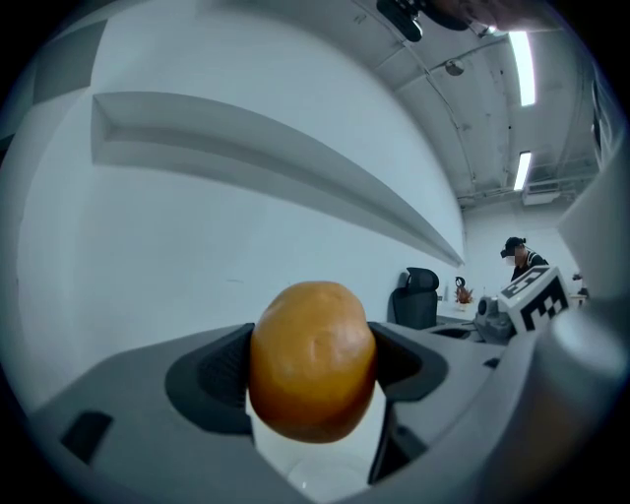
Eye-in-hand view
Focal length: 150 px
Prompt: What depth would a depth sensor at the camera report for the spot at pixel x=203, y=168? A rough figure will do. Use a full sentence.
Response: The camera sees the spot at pixel x=203, y=168 at a depth of 0.36 m.

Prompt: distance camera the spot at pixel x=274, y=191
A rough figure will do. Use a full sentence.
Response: The distance from the camera to the spot at pixel x=274, y=191 is 0.48 m.

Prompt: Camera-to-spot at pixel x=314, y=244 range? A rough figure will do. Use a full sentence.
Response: The spot at pixel x=314, y=244 appears at a camera distance of 0.56 m.

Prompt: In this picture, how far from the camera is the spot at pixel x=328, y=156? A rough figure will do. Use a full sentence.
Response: The spot at pixel x=328, y=156 sits 0.46 m from the camera.

